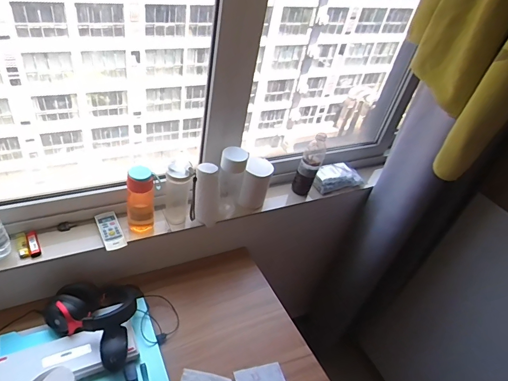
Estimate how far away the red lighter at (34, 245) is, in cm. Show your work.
Opposite edges: (31, 231), (36, 257)
True span ≈ 6.8 cm
Apparent span = √((36 - 31)² + (257 - 231)²) = 26 px
Focal length ≈ 360 px
Depth = focal length × true span / apparent span = 360 × 6.8 / 26 = 94.2 cm
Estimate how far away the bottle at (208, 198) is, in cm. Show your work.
Opposite edges: (208, 162), (206, 226)
True span ≈ 18.1 cm
Apparent span = √((208 - 206)² + (226 - 162)²) = 64 px
Depth = focal length × true span / apparent span = 360 × 18.1 / 64 = 101.8 cm
